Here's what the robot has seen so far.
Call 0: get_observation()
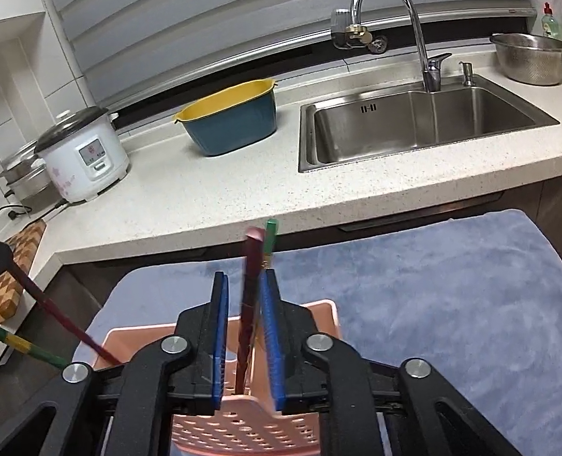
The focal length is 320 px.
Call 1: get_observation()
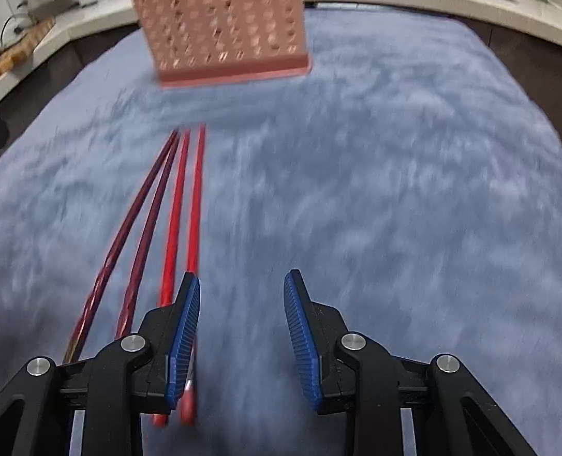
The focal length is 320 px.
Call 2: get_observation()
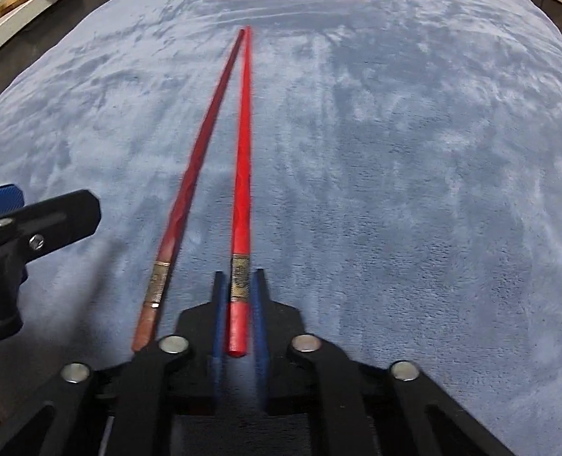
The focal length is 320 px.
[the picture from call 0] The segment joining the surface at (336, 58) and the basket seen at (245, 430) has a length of 1007 mm.
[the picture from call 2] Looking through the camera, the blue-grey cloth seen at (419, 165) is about 145 mm away.
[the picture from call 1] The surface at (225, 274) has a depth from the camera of 189 mm.
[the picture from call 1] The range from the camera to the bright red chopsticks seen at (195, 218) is 213 mm.
